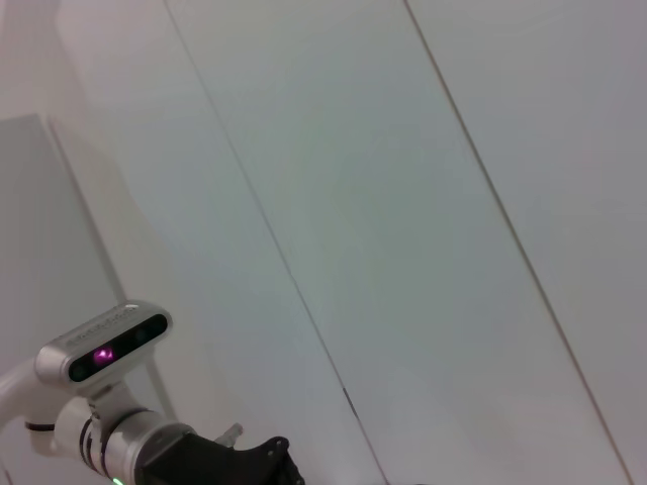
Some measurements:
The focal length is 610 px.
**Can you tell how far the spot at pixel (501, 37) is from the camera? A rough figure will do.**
approx. 499 mm

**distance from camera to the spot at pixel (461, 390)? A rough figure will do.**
approx. 666 mm

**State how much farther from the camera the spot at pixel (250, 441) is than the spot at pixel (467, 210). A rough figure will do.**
approx. 575 mm

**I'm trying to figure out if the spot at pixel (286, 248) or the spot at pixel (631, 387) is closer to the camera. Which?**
the spot at pixel (631, 387)

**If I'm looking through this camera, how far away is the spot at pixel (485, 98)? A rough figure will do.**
approx. 527 mm

